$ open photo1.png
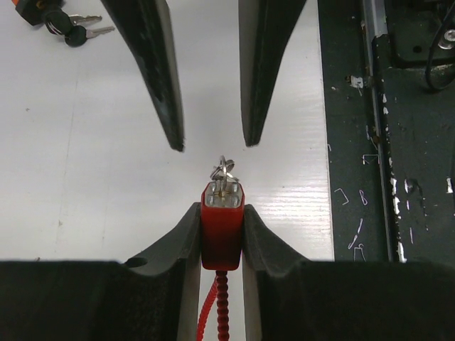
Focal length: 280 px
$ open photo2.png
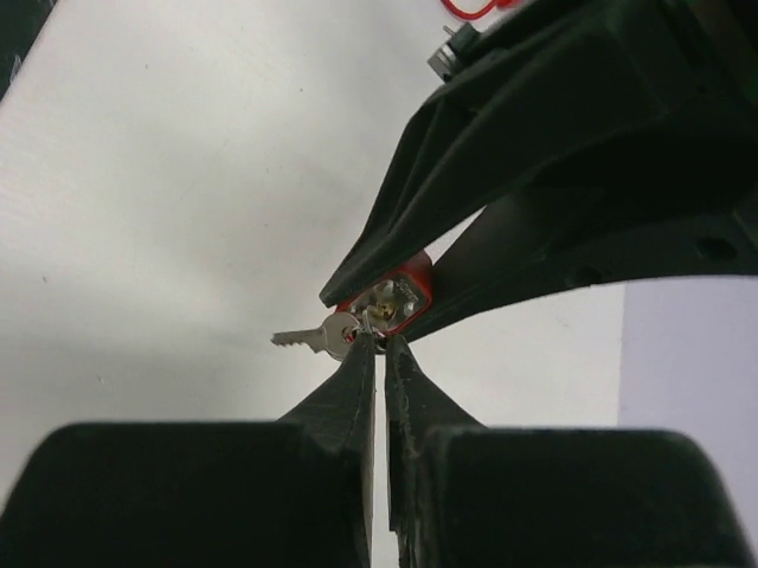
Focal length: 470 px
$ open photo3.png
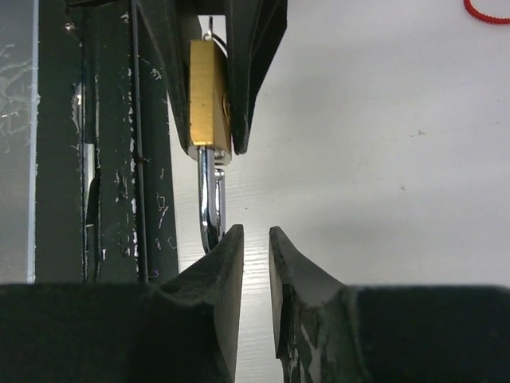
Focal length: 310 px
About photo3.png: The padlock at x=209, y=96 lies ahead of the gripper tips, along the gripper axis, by 2 centimeters.
